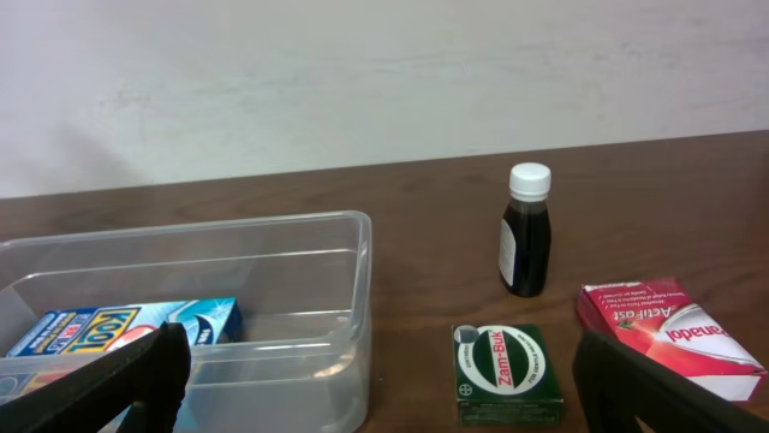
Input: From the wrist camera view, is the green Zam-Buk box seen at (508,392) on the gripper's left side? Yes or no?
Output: No
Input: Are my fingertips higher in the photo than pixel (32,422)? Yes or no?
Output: Yes
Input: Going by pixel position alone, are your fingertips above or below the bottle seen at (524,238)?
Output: Below
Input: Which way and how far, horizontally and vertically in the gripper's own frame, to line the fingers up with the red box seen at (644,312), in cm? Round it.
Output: Right by 18 centimetres, down by 10 centimetres
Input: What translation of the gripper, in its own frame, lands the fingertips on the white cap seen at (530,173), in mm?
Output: Right by 109 millimetres, down by 21 millimetres, forward by 204 millimetres
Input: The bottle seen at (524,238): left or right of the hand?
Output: Right
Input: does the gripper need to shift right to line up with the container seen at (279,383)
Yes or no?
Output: No
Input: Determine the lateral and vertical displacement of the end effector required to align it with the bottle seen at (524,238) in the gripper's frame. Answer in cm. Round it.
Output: Right by 11 centimetres, down by 7 centimetres
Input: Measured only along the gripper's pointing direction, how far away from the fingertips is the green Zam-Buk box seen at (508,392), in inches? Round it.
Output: 4 inches
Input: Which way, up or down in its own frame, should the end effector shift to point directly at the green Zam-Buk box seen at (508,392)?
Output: Down
